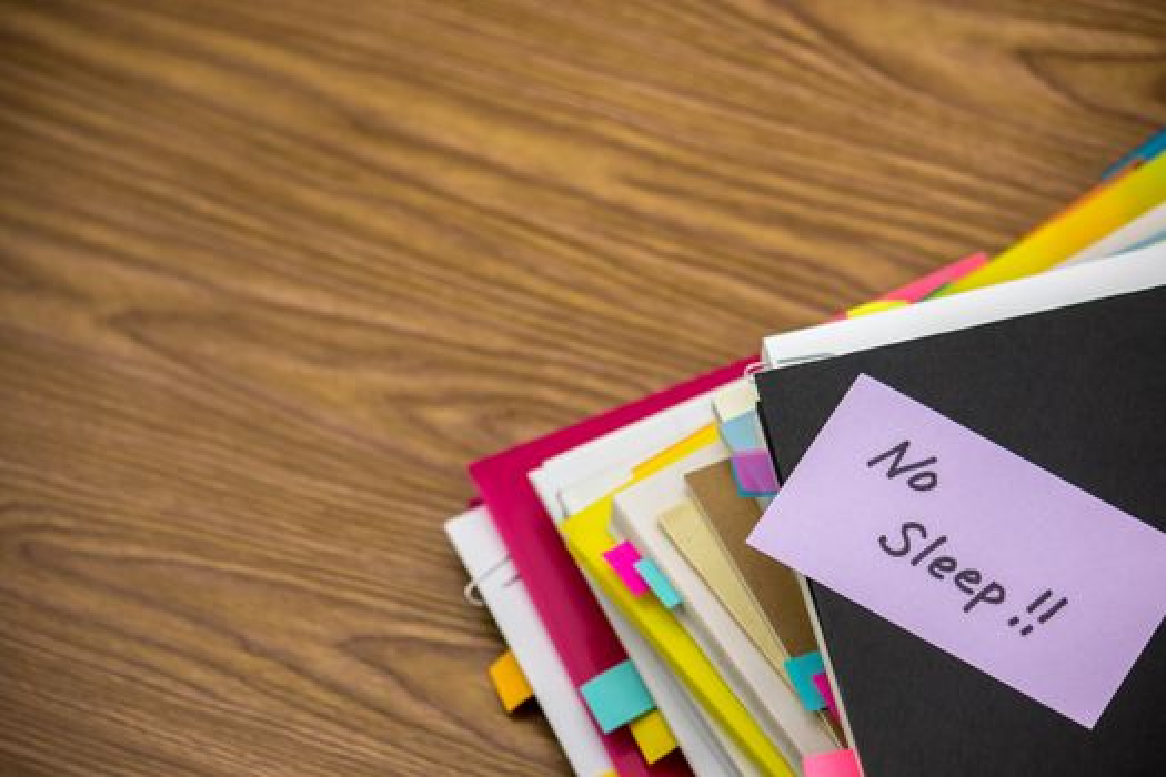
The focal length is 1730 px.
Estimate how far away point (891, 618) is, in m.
0.556
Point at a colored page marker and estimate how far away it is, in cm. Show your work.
Pixel: (616, 695)
Opposite edges: (589, 707), (645, 687)
Apparent span = √((645 - 589)² + (707 - 687)²) = 59 px
Physical span ≈ 2.2 cm
Distance = focal length × physical span / apparent span = 1730 × 2.2 / 59 = 64.5 cm
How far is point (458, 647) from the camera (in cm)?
69.0
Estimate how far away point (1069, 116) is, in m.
0.785
